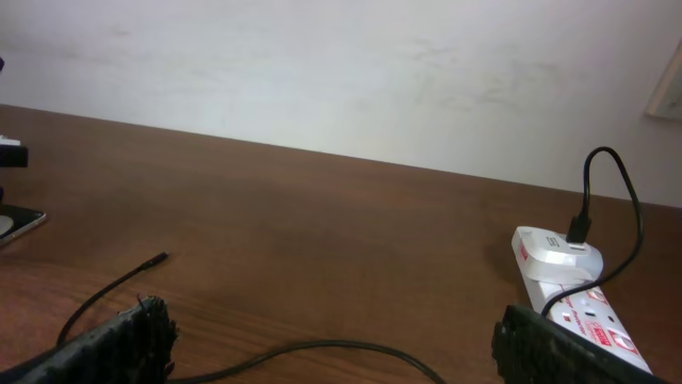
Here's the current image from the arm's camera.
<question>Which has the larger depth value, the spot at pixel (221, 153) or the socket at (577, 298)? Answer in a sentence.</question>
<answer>Of the pair the spot at pixel (221, 153) and the socket at (577, 298), the one farther out is the spot at pixel (221, 153).</answer>
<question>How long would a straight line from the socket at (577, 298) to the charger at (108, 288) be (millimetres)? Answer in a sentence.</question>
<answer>The segment joining the socket at (577, 298) and the charger at (108, 288) has a length of 436 mm.</answer>
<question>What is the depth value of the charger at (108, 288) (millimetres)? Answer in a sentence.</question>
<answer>Looking through the camera, the charger at (108, 288) is about 320 mm away.</answer>
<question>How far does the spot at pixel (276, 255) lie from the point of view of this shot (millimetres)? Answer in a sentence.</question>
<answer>Measured from the camera, the spot at pixel (276, 255) is 381 mm away.</answer>
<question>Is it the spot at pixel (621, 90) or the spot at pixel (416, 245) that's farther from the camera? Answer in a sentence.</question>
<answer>Comparing the spot at pixel (621, 90) with the spot at pixel (416, 245), the object at greater depth is the spot at pixel (621, 90).</answer>
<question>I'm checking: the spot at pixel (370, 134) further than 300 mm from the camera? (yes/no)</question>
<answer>Yes.</answer>
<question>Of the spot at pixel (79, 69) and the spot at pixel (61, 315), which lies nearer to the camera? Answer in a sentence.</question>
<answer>Depth-wise, of the spot at pixel (79, 69) and the spot at pixel (61, 315), the nearer is the spot at pixel (61, 315).</answer>
